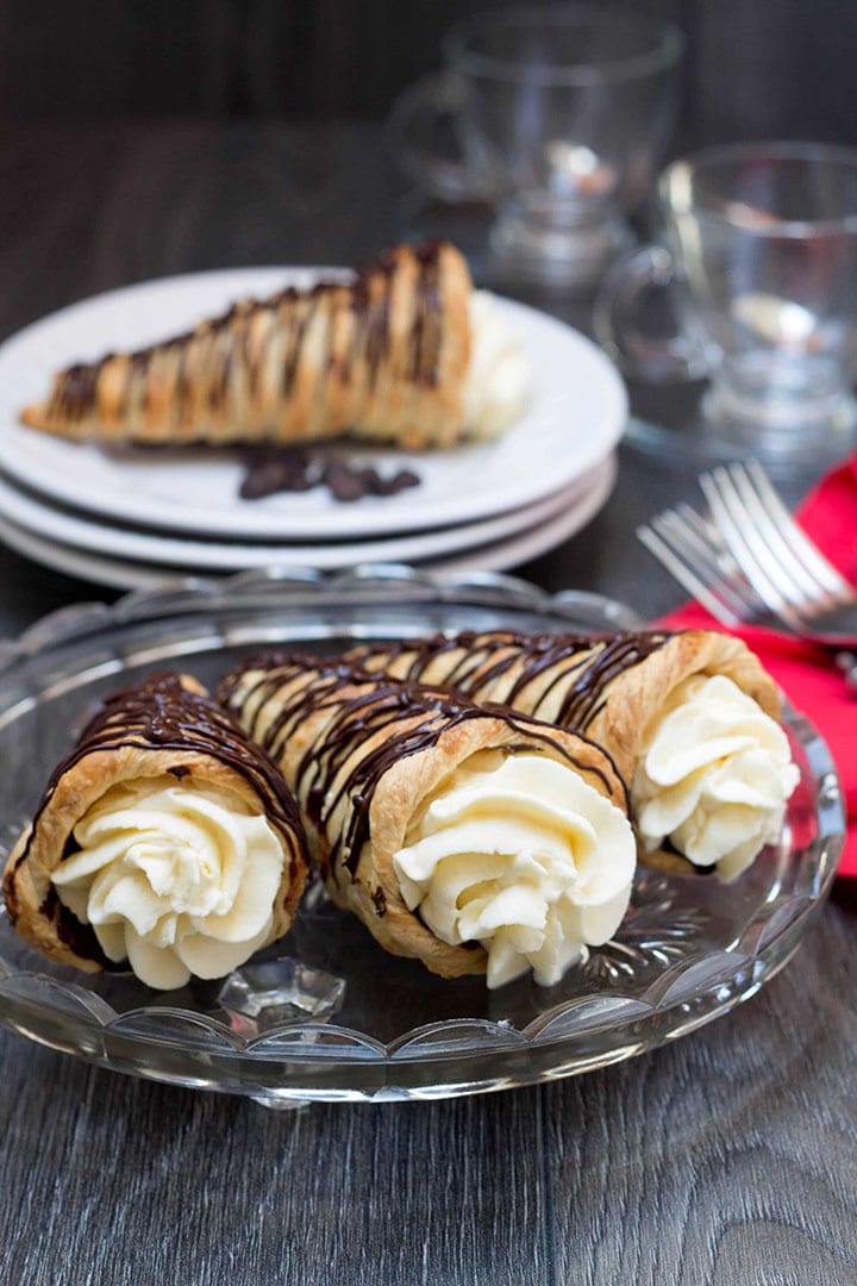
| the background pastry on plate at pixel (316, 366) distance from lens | 66.5 cm. |
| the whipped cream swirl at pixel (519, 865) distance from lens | 45.8 cm. |
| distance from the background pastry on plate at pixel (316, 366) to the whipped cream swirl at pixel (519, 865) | 24.2 cm. |
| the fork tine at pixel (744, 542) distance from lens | 61.6 cm. |
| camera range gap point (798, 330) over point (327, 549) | 10.7 cm. |
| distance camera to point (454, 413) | 65.9 cm. |
